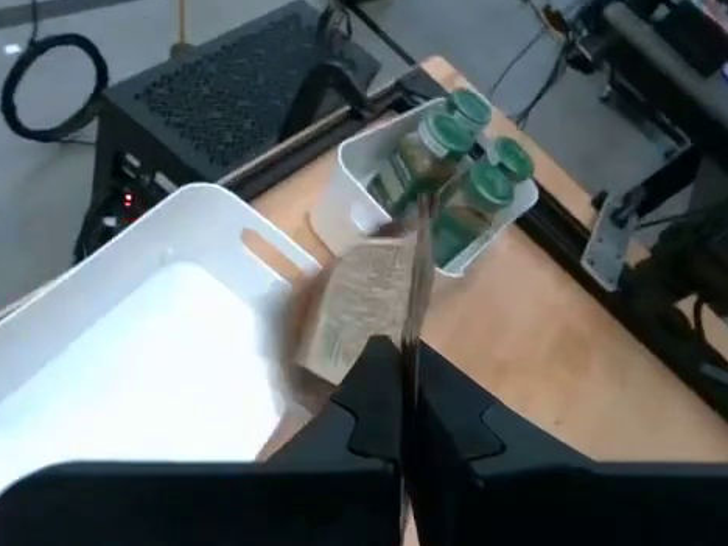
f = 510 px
Estimate the camera's range to the surface at x=364, y=72. No need to be exact. -> 110 centimetres
Is the surface at x=81, y=173 less than 200 centimetres out from the lens? -> Yep
How far is the surface at x=171, y=38 from me, looking through this camera? No need to be exact. -> 166 centimetres
Looking at this photo, is the surface at x=465, y=123 farther from the camera than the surface at x=7, y=220? -> Nope
I need to know if the surface at x=573, y=212 is closer than 30 centimetres to the camera. -> Nope
